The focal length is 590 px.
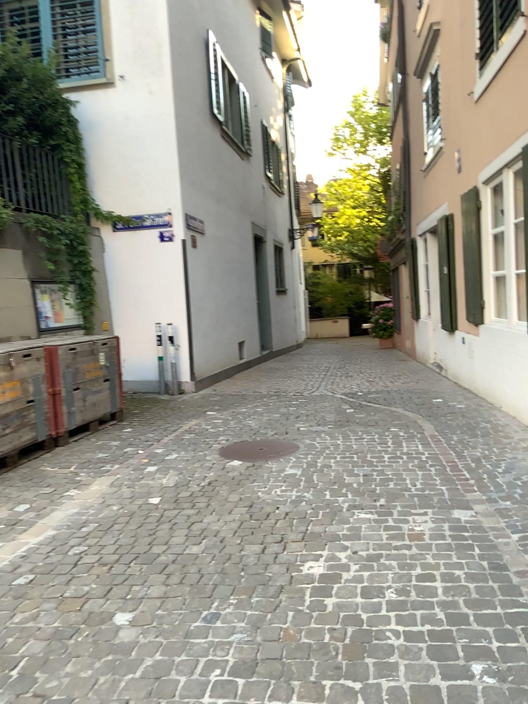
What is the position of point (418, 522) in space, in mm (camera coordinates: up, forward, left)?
(-915, 3002, -796)

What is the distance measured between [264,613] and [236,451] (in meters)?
2.50

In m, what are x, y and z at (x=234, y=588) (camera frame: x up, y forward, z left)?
(-1.05, 2.50, 0.12)

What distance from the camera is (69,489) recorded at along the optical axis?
13.5 ft

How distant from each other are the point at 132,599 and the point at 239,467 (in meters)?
1.92

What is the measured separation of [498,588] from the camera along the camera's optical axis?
231cm

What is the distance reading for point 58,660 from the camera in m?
2.12

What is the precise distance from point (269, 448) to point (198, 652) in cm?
275

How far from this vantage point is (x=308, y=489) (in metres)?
3.72

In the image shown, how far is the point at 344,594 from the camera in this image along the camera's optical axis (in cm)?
236

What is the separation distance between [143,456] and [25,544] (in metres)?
1.66

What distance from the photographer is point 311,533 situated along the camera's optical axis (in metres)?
3.01

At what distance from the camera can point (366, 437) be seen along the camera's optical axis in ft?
16.2

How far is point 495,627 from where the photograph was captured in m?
2.05

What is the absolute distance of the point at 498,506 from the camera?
3.14m

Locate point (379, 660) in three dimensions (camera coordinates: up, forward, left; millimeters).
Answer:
(-1037, 1921, -383)
